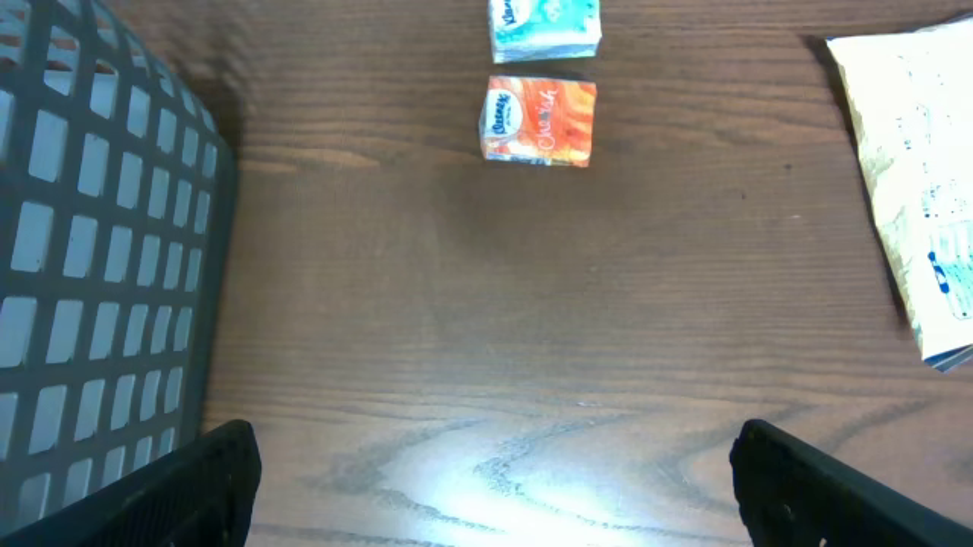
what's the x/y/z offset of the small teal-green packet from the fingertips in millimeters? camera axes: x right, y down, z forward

(36, -200, 238)

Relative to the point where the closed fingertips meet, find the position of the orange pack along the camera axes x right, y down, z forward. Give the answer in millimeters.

(33, -142, 233)

